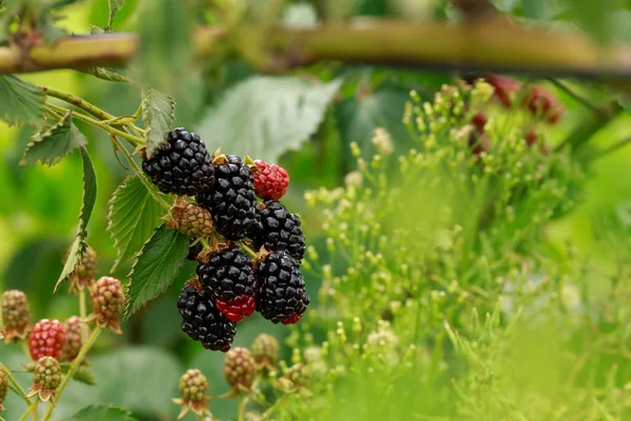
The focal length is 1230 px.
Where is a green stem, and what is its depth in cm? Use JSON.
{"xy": [101, 125], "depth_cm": 35.8}
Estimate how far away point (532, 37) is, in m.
0.24
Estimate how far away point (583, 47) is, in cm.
23.4
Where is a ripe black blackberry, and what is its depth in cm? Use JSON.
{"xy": [231, 198], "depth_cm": 36.6}
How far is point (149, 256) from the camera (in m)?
0.38
